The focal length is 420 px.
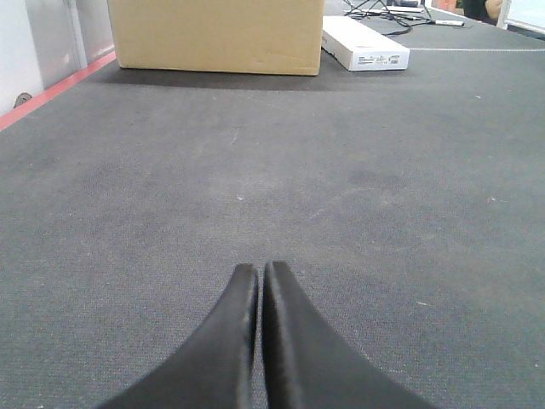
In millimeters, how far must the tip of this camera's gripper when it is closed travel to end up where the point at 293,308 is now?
30

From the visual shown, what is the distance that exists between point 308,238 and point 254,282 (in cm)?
30.3

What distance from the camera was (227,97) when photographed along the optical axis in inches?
31.66

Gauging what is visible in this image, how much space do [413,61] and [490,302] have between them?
35.09 inches

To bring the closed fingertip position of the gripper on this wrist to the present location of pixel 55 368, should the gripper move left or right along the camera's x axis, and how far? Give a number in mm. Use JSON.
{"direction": "left", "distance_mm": 134}

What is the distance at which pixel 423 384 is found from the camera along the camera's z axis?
0.883 feet

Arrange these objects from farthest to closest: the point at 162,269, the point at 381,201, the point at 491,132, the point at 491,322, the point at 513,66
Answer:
the point at 513,66 → the point at 491,132 → the point at 381,201 → the point at 162,269 → the point at 491,322

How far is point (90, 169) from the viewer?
528 millimetres

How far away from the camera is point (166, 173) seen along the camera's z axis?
1.702 ft

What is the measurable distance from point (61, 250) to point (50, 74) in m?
0.722

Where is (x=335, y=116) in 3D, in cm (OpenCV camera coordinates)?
(12.4, -11.8, 72.1)

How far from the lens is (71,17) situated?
1051 millimetres

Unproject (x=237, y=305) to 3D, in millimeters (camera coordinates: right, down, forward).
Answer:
(-6, 26, 91)

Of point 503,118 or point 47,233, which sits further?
point 503,118

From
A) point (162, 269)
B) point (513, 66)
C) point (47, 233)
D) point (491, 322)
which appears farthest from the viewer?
point (513, 66)

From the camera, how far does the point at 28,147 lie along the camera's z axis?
583mm

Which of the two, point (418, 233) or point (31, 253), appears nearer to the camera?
point (31, 253)

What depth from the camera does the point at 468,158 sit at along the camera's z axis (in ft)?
1.878

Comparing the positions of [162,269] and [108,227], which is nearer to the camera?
[162,269]

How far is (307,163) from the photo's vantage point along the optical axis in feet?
1.815

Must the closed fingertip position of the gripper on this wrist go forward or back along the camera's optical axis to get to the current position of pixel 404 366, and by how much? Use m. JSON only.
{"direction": "forward", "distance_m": 0.159}

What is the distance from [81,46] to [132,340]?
1017 mm

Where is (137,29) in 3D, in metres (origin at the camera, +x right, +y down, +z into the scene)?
(-0.273, -0.341, 0.925)

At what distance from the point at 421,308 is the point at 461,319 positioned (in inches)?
1.11

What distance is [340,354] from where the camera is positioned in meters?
0.075

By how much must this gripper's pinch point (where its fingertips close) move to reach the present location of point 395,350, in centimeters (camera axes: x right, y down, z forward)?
(9.1, 8.3, 17.0)

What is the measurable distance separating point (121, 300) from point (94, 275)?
4.2 centimetres
